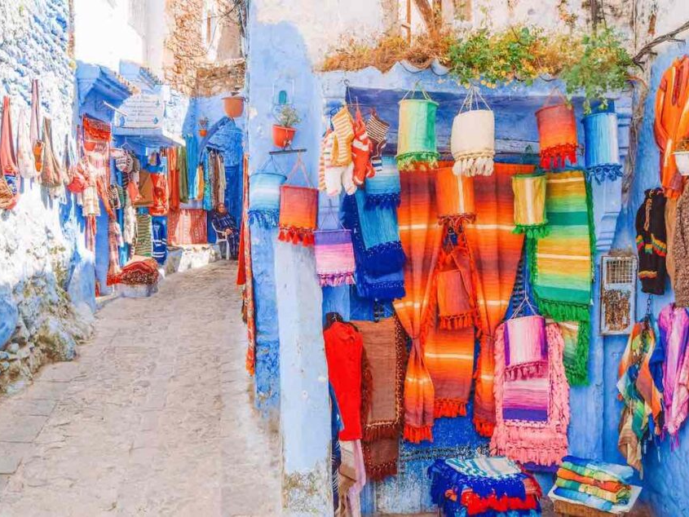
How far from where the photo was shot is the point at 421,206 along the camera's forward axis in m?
4.80

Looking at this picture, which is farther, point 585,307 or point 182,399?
point 182,399

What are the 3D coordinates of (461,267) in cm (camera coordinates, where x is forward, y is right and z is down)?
(483, 92, 7)

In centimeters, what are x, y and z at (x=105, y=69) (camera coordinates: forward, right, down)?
(1061, -403, -319)

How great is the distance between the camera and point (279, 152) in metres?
4.68

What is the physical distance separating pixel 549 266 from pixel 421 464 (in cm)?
191

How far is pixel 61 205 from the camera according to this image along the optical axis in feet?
31.8

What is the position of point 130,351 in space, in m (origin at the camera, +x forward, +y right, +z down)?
(8.95, -3.05, 1.32)

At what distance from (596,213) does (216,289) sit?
9487 millimetres

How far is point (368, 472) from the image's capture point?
4801mm

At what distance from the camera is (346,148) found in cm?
401

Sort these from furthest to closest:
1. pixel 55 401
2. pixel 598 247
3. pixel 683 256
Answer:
pixel 55 401 → pixel 598 247 → pixel 683 256

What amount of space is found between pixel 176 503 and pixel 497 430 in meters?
2.69

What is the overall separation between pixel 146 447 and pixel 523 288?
391 centimetres

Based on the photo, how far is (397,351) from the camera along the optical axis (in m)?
4.85

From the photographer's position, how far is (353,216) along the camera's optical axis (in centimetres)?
464

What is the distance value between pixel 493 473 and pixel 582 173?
2.35 meters

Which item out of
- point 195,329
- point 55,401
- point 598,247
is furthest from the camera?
point 195,329

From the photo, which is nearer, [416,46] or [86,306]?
[416,46]

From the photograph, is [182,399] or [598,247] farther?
[182,399]

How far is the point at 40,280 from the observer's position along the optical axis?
28.1 feet

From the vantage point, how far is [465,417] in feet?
16.7

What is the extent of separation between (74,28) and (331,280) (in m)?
8.15
